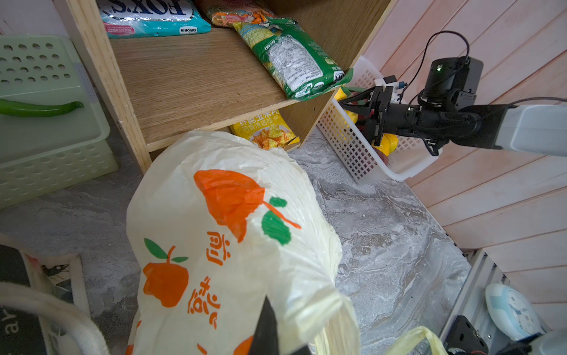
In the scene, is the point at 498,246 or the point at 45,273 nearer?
the point at 45,273

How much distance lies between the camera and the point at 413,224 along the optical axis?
1.610ft

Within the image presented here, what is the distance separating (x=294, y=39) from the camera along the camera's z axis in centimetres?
27.4

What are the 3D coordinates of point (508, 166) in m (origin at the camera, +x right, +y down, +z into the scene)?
(0.520, -0.035, 0.443)

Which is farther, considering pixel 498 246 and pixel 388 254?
pixel 498 246

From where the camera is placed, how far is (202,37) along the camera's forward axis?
0.27 metres

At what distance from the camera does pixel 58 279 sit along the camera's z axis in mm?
241

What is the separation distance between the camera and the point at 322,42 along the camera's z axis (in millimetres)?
329

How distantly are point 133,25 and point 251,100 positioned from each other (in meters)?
0.15

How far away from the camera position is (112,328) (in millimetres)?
244

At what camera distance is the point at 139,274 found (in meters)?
0.28

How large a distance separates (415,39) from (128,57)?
61.4 cm

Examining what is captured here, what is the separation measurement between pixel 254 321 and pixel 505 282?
29.38 inches

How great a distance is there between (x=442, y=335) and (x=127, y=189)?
62.9 cm

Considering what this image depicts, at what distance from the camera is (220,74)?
0.830 ft

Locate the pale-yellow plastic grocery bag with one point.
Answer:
[229,231]

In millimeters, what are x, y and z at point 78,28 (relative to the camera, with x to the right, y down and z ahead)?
(-99, -72, 98)

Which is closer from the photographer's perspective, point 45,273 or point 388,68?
point 45,273
